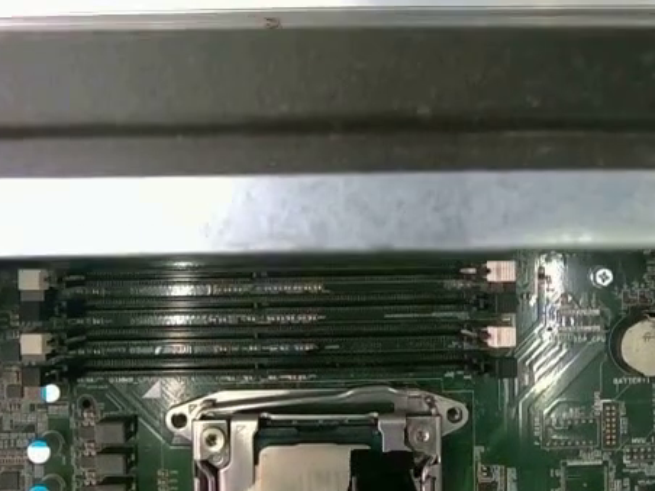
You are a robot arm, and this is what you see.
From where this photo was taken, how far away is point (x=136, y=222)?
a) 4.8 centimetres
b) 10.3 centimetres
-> a
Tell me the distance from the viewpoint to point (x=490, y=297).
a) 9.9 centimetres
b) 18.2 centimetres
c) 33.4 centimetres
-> b
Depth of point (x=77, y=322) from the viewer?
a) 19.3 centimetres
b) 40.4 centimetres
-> a
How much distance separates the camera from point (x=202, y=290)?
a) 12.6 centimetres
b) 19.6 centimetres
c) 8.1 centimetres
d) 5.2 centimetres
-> b
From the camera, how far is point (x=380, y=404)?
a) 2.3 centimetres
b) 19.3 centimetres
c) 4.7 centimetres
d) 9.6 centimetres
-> b
